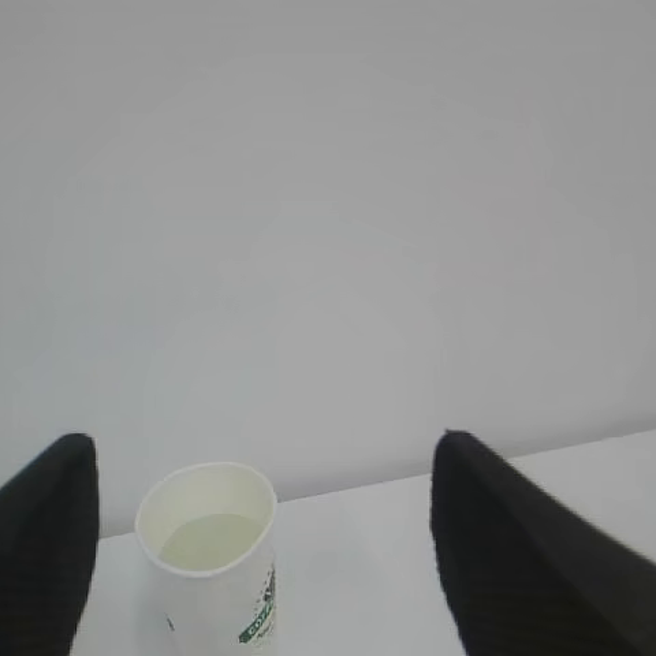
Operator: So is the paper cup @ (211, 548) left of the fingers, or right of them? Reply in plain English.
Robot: To reach the paper cup @ (211, 548), the hand has to go left.
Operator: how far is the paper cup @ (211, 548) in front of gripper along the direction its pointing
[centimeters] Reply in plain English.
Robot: Depth-wise, along the approach, the paper cup @ (211, 548) lies in front of the fingers by 22.2 centimeters.
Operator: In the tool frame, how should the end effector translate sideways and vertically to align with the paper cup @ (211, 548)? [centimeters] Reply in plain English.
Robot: Aligning the claw with the paper cup @ (211, 548) in the gripper's own frame takes 2.8 centimeters left and 20.7 centimeters down.
